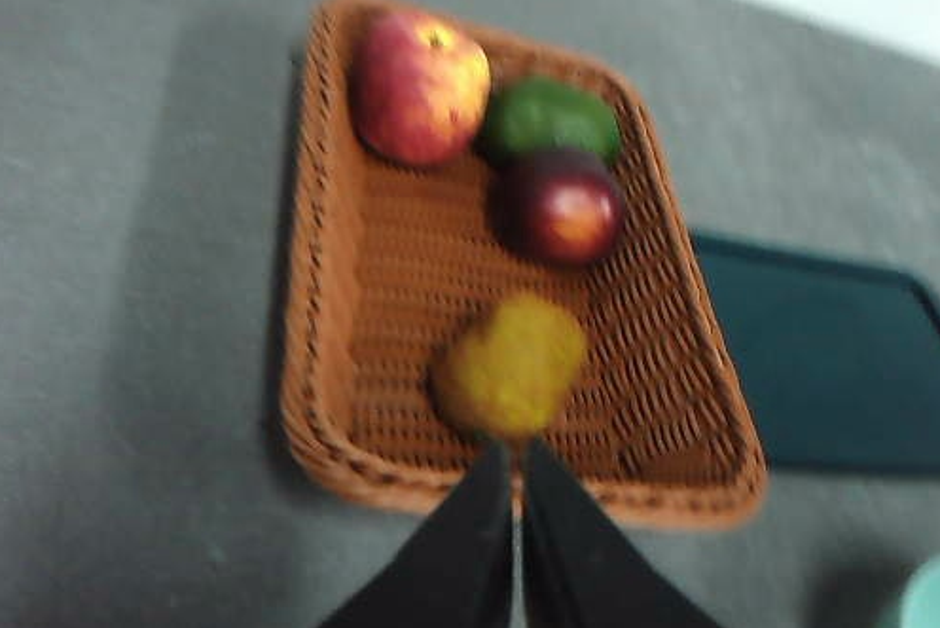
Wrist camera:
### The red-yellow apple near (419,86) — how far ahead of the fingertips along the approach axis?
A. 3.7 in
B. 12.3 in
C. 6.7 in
B.

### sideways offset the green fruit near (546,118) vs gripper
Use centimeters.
1.4 cm right

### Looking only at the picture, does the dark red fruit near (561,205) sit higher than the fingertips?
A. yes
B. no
A.

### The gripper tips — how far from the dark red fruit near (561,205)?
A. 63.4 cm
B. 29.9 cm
B.

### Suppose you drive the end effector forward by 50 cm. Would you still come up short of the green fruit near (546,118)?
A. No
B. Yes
A.

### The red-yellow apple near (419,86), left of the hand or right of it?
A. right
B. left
B.

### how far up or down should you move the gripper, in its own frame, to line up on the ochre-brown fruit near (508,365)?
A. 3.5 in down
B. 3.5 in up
A.

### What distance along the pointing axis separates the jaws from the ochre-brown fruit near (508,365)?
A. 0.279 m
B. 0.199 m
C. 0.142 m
B.

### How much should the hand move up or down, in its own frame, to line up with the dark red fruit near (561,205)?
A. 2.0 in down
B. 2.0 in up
A.

